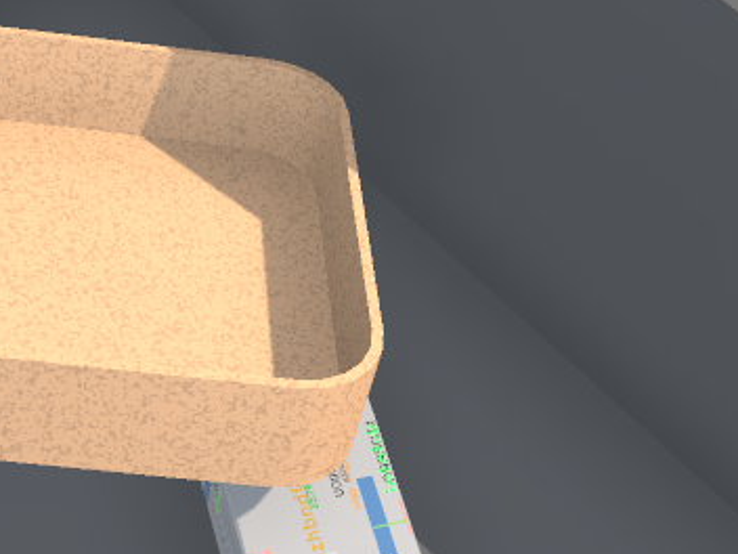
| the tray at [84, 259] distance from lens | 453 millimetres |
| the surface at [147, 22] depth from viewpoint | 568 millimetres |
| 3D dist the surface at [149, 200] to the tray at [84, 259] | 35 millimetres |
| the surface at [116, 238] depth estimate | 463 millimetres |
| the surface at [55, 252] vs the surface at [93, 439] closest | the surface at [93, 439] |
